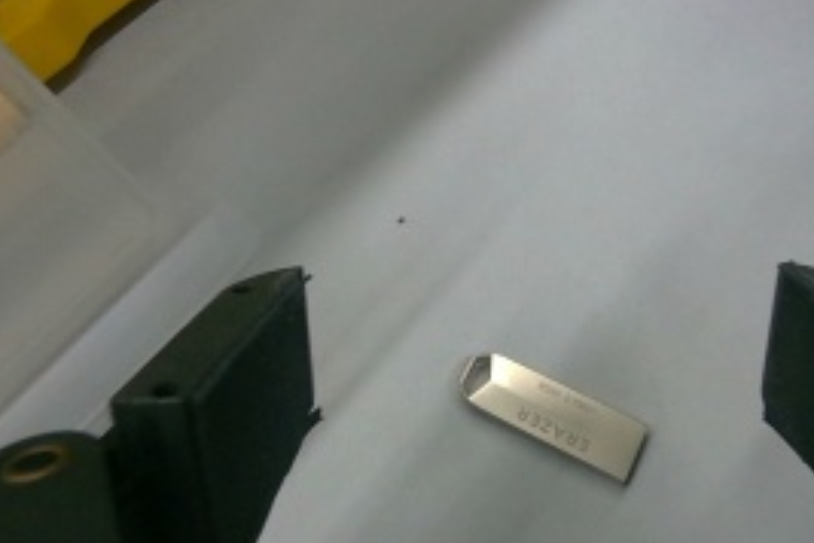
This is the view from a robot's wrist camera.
How long do you think the silver USB stick located at x=553, y=416 is in cm? Leave out the unit. Answer: 3.8
How wide should I open the fingers to get around the silver USB stick located at x=553, y=416 in cm? Leave out the unit. Answer: 1.2
Estimate depth: the silver USB stick located at x=553, y=416. Report lengths in cm. Leave out the unit. Answer: 13.0
